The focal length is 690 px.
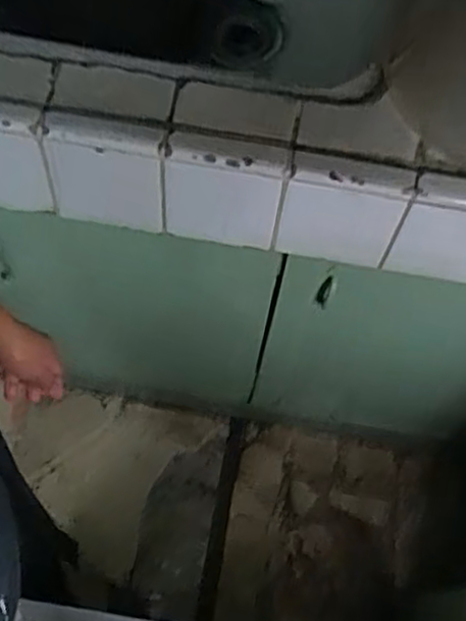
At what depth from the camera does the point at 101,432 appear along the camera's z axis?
134.1cm

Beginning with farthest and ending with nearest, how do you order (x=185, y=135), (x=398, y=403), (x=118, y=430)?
(x=118, y=430) → (x=398, y=403) → (x=185, y=135)

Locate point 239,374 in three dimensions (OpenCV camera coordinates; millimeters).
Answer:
(7, 109, 1113)

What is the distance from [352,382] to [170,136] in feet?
2.091

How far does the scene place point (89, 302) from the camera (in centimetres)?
105.3

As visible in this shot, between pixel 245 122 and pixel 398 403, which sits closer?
pixel 245 122

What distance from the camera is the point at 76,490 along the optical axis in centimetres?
129.7

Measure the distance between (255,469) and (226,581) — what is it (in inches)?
9.62

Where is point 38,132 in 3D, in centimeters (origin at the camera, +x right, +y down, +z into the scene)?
(-17.8, -15.3, 66.4)

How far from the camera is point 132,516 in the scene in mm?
1274

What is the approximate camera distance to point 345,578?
1.284 m

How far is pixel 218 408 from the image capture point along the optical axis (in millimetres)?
1360

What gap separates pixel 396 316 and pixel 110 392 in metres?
0.614

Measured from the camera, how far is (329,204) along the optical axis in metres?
0.668

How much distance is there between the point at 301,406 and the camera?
127.3 cm

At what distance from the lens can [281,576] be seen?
1.311 metres

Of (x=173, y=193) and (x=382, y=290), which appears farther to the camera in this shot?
(x=382, y=290)

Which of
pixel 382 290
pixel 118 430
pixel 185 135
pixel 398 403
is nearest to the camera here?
pixel 185 135

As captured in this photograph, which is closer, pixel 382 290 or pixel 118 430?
pixel 382 290

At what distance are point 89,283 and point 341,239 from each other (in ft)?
1.475

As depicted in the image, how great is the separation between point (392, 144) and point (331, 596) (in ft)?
3.061

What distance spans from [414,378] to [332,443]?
0.285 meters

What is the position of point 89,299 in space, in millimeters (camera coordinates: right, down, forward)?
(-217, -10, 1046)
